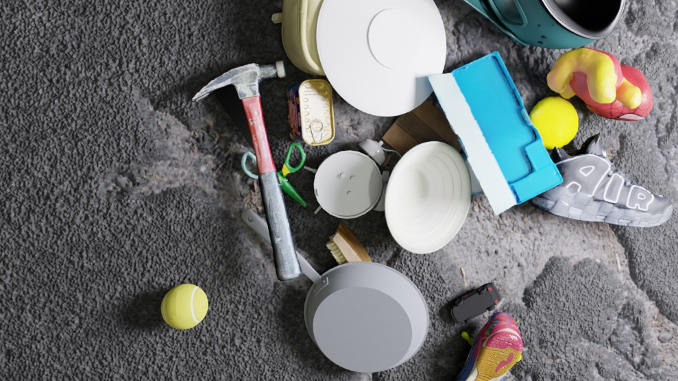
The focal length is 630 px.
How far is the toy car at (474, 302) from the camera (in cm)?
107.8
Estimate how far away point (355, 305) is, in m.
0.956
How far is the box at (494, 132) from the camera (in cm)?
101.7
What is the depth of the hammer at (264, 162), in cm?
94.2
